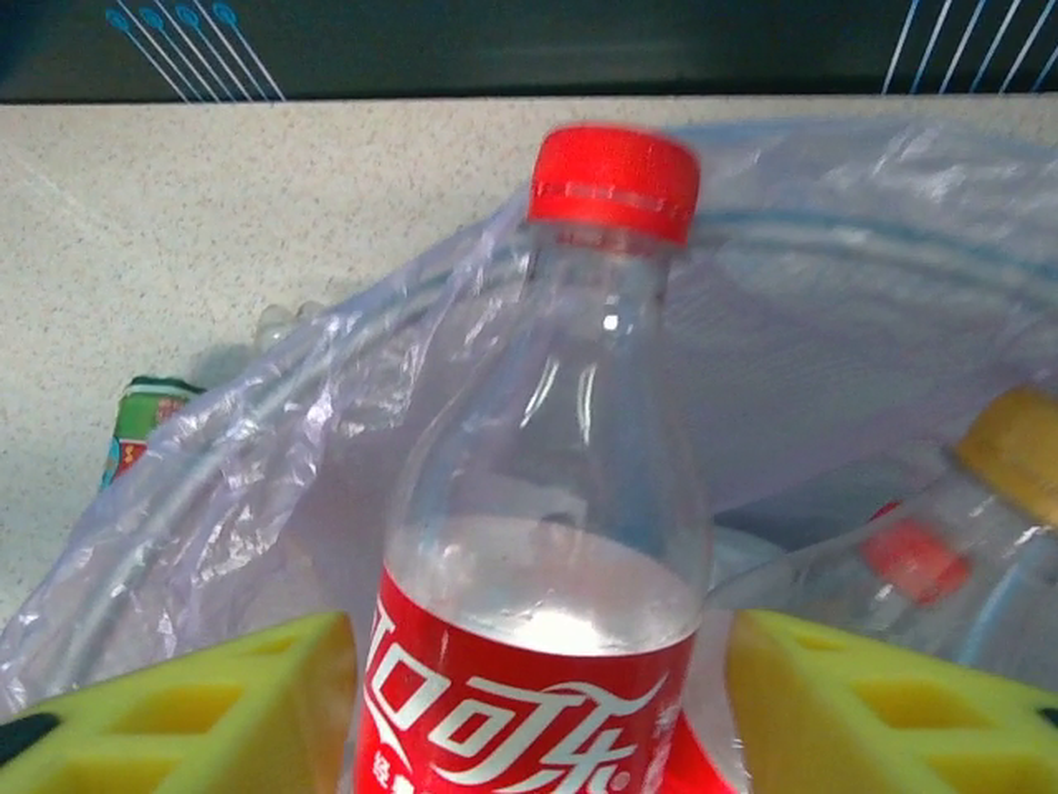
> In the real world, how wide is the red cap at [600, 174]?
1.7 centimetres.
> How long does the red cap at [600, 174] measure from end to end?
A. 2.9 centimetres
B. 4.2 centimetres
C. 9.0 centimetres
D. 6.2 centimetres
A. 2.9 centimetres
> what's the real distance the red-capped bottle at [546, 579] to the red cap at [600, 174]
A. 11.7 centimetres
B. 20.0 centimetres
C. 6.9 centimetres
C. 6.9 centimetres
